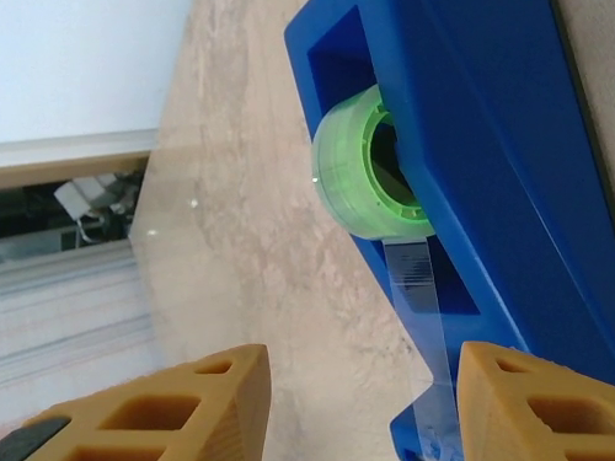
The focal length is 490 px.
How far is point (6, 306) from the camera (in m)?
0.81
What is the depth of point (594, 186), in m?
0.14
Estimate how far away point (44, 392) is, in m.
0.79
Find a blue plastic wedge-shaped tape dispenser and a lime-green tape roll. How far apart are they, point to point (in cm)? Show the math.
Blue plastic wedge-shaped tape dispenser: at (488, 107), depth ≈ 12.3 cm
Lime-green tape roll: at (363, 172), depth ≈ 11.9 cm
Offset in the image plane ≈ 3.6 cm
Depth offset = 12.3 - 11.9 = 0.4 cm
Total distance = √(offset in the image plane² + depth offset²) = √(3.6² + 0.4²) = 3.6 cm
